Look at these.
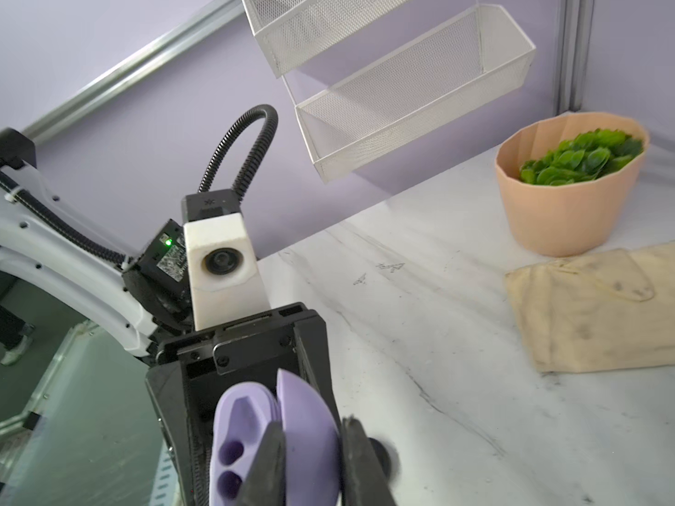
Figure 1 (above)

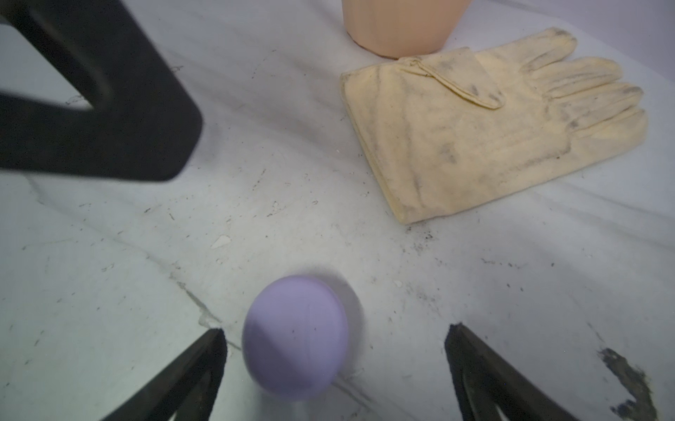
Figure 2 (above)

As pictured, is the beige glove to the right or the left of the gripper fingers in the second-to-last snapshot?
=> right
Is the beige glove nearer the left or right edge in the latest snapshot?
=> right
